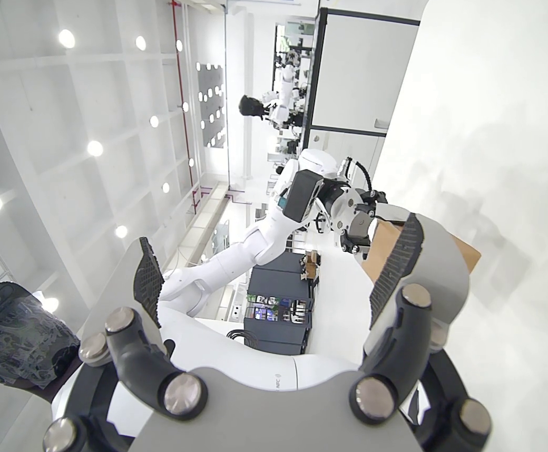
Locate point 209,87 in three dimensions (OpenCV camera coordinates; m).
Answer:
(-1.540, -3.196, 5.782)

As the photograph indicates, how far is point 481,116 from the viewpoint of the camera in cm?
33.7

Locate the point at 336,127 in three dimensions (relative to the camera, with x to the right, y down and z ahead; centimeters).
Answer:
(23.0, -37.8, 94.8)

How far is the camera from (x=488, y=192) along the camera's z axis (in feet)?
1.03

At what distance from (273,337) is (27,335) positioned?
16.395 feet

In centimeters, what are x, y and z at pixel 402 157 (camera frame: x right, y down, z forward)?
(30.0, -16.3, 57.9)

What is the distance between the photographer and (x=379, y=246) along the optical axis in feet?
1.01

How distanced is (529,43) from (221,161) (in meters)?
6.40

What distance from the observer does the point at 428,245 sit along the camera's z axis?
7.6cm

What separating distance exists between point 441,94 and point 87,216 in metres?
4.47

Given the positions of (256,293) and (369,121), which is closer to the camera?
(369,121)

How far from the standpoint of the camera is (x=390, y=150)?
0.65 m

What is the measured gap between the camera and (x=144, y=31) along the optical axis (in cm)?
419.1

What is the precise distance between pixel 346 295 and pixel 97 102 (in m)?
4.32

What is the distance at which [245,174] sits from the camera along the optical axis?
6.32 meters

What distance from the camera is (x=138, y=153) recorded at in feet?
14.85

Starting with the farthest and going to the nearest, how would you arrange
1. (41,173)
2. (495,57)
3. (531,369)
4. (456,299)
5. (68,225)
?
(68,225) → (41,173) → (495,57) → (531,369) → (456,299)

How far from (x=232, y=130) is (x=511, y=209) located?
629.5 centimetres

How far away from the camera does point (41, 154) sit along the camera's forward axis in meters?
2.97

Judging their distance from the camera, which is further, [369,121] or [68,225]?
[68,225]

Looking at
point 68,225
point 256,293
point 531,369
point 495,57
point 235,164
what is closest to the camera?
point 531,369

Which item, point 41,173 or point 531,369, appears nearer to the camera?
point 531,369

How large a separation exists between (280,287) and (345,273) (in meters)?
2.18
